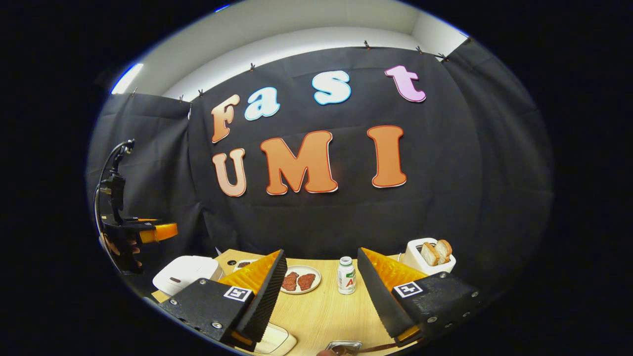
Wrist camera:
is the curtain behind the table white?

no, it's black

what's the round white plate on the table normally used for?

it's used for holding or serving food.

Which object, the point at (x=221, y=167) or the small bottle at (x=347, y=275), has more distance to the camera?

the point at (x=221, y=167)

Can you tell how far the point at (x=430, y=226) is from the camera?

approx. 67 centimeters

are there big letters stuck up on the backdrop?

yes, there are

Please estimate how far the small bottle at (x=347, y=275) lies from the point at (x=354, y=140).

approx. 63 centimeters

